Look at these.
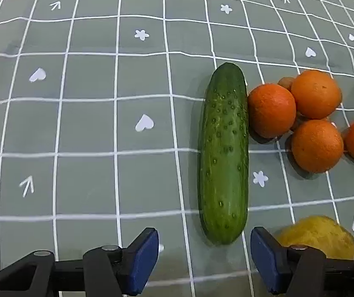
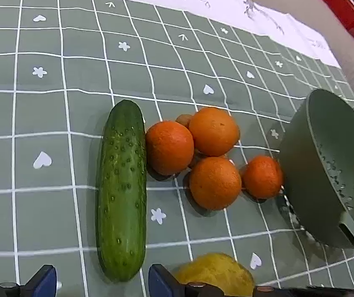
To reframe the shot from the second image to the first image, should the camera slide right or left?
left
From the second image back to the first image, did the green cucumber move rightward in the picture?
yes
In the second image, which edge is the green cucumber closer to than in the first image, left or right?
left
